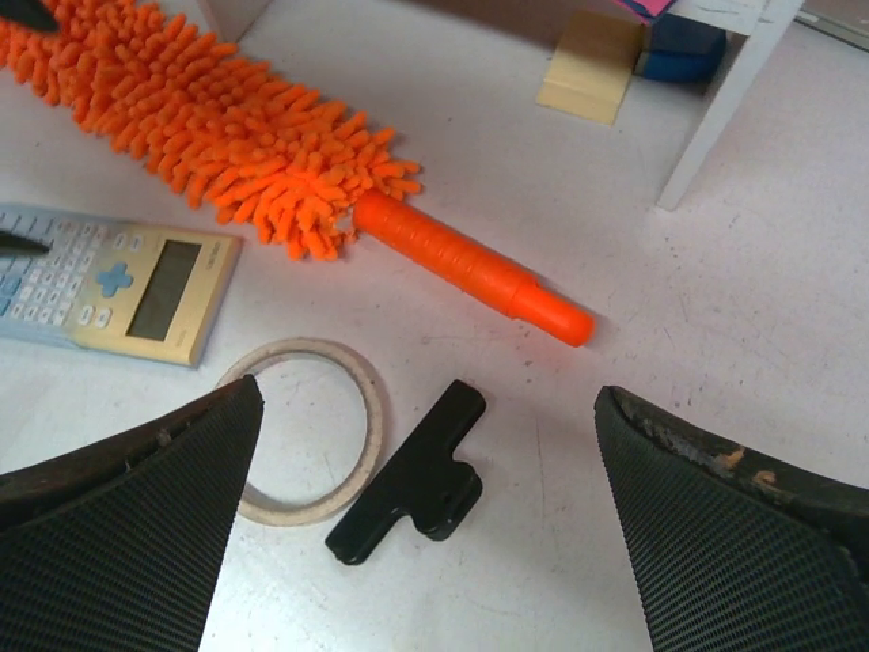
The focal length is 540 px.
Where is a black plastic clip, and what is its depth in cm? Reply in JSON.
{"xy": [408, 476], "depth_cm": 25.2}
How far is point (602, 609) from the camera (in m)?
0.234
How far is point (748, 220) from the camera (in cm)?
30.2
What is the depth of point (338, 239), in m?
0.303
